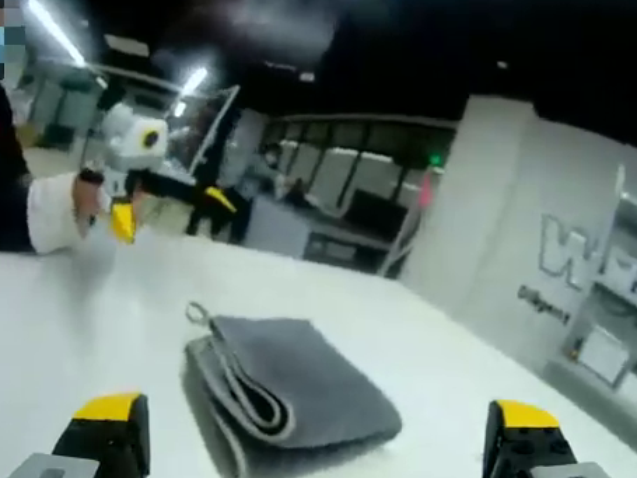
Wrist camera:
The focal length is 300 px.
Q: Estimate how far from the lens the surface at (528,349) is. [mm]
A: 1839 millimeters
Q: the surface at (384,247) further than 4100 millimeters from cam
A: No
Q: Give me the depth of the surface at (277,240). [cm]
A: 240.3 centimeters
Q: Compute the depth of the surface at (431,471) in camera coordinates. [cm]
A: 22.5 centimeters
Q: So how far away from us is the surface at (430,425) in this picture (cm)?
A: 31.0 centimeters
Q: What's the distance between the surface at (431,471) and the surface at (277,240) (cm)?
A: 223.7 centimeters
